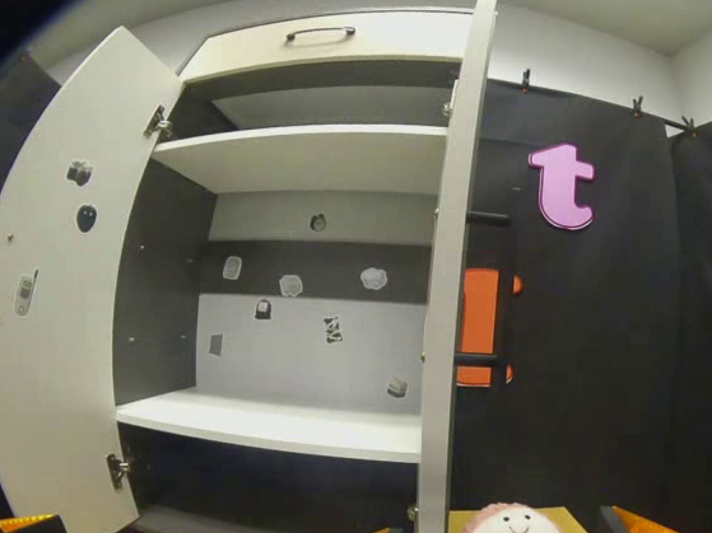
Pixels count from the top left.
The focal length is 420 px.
Q: What's the depth to point (163, 340) (inches)? Digits only.
A: 26.8
Q: Point (641, 159) is how far from the camera (inches)? Digits only.
A: 38.6
Q: If you stretched a string from point (249, 473) straight to point (163, 340), how long would it be (inches)? Digits only.
A: 14.0
Q: Point (201, 213) closer than 10 inches to the lens? Yes or no?
A: No
Q: i need the depth for point (517, 110)
Answer in inches. Digits only.
A: 42.6
Q: What's the range from the camera to point (249, 473) (inches)? Digits only.
A: 29.1
Q: Is point (702, 448) at less than 60 inches from the camera? Yes or no?
A: Yes
Q: Give me the depth of point (144, 308). Answer in inches. Digits only.
A: 24.9
